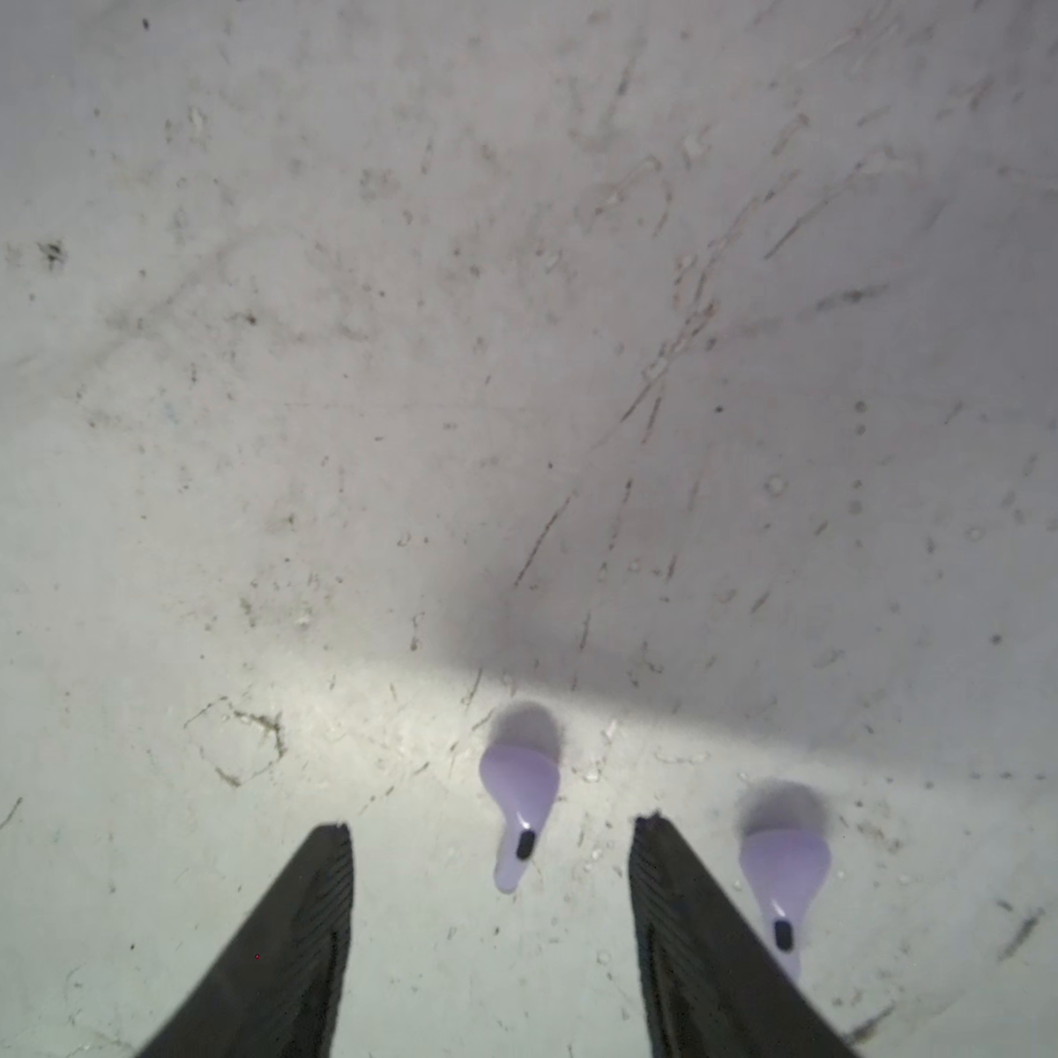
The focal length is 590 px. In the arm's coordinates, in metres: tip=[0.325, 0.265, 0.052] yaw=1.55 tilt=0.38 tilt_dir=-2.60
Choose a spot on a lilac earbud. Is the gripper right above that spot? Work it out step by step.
Lilac earbud: at (522, 777)
Where the gripper would land: (510, 741)
Offset right in the image ≈ 0.003 m
Offset up in the image ≈ -0.006 m
Image right, in the arm's axes = (cos(yaw), sin(yaw)) = (cos(1.55), sin(1.55)) = (0.021, 1.000)
Image up, in the arm's axes = (-sin(yaw), cos(yaw)) = (-1.000, 0.021)
Move = offset right * image right + offset up * image up = 0.003 * (0.021, 1.000) + (-0.006) * (-1.000, 0.021) = (0.006, 0.003) m
New position = tip + move = (0.325, 0.265) + (0.006, 0.003) = (0.331, 0.268) m
Length of the move = sqrt(0.006^2 + 0.003^2) = 0.007 m
Lined up (within 0.02 m)? 0.007 < 0.02, so yes
